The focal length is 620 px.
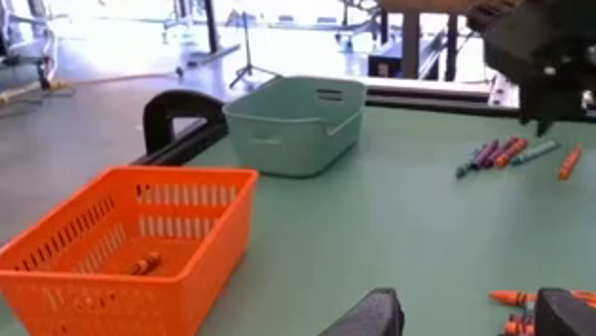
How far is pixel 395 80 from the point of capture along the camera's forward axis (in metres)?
0.86

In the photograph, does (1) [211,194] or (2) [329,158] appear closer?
(1) [211,194]

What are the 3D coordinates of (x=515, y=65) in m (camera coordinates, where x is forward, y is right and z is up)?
(0.478, 0.174, 0.083)

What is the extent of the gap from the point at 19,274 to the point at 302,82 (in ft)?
1.45

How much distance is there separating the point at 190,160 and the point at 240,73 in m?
3.19

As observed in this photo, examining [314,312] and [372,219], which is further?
[372,219]

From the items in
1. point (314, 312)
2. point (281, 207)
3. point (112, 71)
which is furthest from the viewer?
point (112, 71)

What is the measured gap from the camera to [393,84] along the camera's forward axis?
856 millimetres

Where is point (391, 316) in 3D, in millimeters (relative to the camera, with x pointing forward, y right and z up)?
(91, 14, -22)

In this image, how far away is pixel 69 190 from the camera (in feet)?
8.95

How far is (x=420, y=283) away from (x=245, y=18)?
3.75 metres

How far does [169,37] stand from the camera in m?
4.57

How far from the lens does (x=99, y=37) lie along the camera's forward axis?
4.79 meters

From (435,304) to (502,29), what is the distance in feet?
0.77

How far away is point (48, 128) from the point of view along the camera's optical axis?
3.54 m

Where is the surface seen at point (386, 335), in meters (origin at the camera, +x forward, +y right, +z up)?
(0.084, 0.012, -0.023)

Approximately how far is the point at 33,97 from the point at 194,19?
1.11 meters

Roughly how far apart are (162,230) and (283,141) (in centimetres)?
15.5

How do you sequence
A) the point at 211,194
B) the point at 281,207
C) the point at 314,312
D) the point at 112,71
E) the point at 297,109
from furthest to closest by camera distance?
the point at 112,71, the point at 297,109, the point at 281,207, the point at 211,194, the point at 314,312

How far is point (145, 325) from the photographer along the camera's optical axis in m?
0.36

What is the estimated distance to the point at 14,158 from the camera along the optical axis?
3.12 meters

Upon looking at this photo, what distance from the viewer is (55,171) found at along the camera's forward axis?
2926 millimetres

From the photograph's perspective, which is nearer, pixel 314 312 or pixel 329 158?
pixel 314 312
